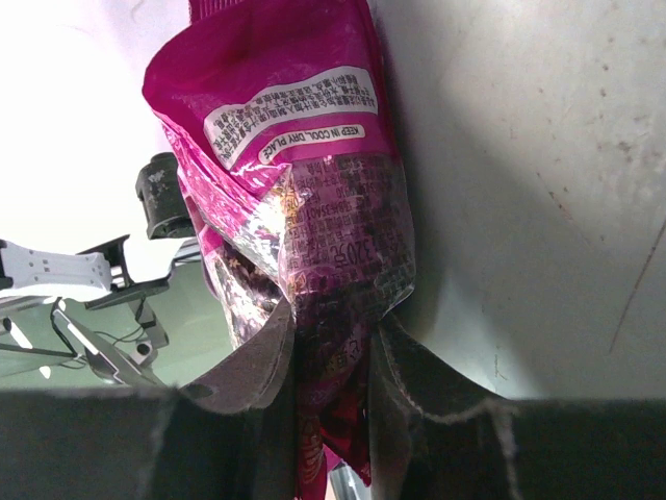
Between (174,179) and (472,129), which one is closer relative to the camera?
(472,129)

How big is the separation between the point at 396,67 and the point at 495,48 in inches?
1.90

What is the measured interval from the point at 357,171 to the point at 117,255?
65.8cm

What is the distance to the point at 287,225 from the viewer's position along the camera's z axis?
11.2cm

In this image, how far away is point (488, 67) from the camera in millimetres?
88

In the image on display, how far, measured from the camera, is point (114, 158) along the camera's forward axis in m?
0.758

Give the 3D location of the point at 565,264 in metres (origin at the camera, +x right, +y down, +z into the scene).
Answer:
(0.043, 0.003, 0.081)

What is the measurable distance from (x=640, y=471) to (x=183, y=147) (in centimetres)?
12.6

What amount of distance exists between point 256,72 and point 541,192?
0.258 feet

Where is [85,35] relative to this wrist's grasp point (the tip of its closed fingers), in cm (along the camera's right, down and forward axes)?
(-36.0, -32.8, 50.1)

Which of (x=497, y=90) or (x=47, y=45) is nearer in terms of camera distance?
(x=497, y=90)

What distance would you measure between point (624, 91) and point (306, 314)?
0.079m

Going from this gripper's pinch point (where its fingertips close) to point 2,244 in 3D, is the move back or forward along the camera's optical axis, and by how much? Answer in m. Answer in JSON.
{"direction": "forward", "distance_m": 0.365}

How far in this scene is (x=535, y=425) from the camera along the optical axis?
32 millimetres

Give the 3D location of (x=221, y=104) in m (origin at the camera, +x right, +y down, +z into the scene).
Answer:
(-0.030, -0.039, 0.120)

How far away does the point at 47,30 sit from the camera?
634 mm

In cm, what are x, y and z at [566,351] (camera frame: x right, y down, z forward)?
(4.6, 2.0, 8.7)

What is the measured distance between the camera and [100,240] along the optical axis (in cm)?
82.7

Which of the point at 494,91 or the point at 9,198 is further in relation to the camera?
the point at 9,198

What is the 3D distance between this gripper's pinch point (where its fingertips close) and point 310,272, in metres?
0.043

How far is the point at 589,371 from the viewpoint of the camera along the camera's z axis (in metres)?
0.083

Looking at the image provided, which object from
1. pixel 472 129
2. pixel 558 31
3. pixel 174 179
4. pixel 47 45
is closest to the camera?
pixel 558 31

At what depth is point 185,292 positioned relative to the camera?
0.969 meters

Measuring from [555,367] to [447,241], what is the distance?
4.6cm

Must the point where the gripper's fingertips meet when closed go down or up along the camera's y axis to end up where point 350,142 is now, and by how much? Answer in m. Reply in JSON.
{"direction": "up", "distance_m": 0.044}

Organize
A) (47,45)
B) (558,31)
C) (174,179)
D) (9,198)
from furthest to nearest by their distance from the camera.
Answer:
(9,198), (47,45), (174,179), (558,31)

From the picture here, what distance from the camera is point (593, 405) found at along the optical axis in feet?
0.109
